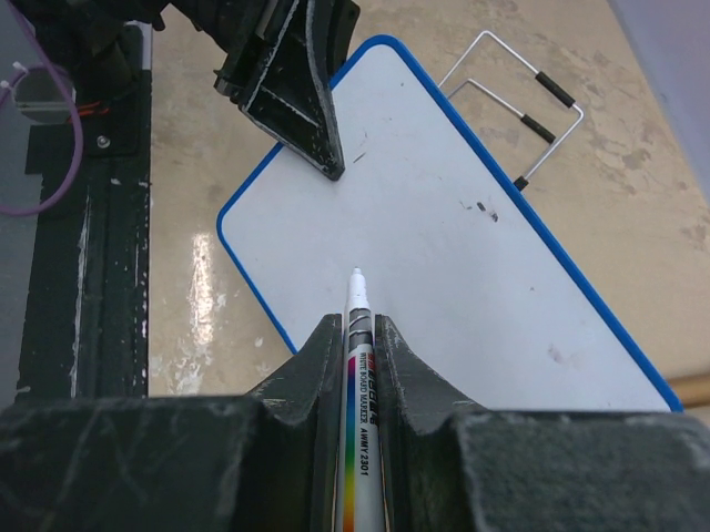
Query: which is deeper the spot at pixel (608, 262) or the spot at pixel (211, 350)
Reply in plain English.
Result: Given the spot at pixel (608, 262) and the spot at pixel (211, 350), the farther one from the lens is the spot at pixel (608, 262).
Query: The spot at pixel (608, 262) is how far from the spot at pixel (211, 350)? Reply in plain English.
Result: From the spot at pixel (211, 350) to the spot at pixel (608, 262) it is 46.8 cm.
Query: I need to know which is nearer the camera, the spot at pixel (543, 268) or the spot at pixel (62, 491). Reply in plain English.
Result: From the camera's viewpoint, the closer of the spot at pixel (543, 268) and the spot at pixel (62, 491) is the spot at pixel (62, 491).
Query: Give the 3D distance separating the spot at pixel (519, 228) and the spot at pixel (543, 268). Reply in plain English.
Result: The 3D distance between the spot at pixel (519, 228) and the spot at pixel (543, 268) comes to 2.7 cm.
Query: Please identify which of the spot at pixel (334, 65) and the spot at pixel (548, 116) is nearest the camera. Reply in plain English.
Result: From the camera's viewpoint, the closer of the spot at pixel (334, 65) and the spot at pixel (548, 116) is the spot at pixel (334, 65).
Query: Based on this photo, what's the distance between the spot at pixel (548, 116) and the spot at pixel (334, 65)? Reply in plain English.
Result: The spot at pixel (334, 65) lies at a distance from the spot at pixel (548, 116) of about 41.2 cm.
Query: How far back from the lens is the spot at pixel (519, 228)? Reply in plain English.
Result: The distance between the camera and the spot at pixel (519, 228) comes out to 25.4 cm.
